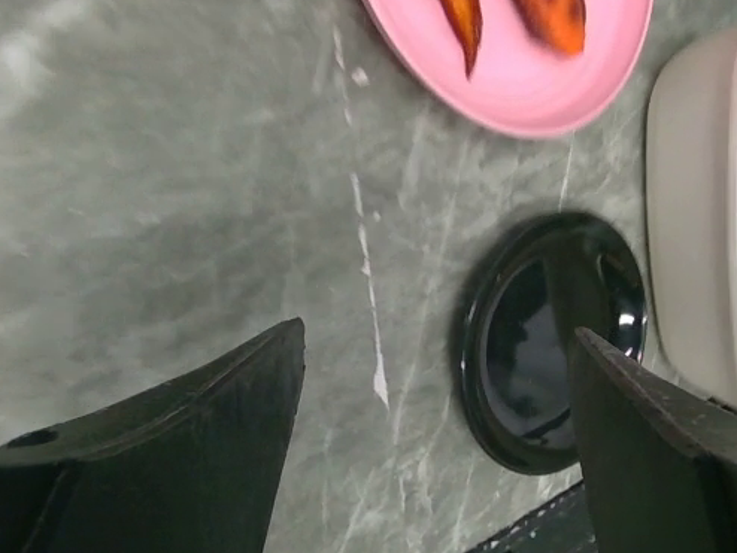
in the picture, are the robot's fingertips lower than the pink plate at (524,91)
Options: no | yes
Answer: yes
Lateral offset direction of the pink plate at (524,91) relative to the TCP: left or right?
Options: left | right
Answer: right
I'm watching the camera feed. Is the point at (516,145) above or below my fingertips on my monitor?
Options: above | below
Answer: above
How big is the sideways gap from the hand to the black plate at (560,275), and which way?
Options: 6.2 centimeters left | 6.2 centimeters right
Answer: 6.2 centimeters right
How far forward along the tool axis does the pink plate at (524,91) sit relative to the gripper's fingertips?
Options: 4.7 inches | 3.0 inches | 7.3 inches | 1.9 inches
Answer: 7.3 inches
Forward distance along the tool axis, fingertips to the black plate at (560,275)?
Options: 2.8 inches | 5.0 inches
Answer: 5.0 inches
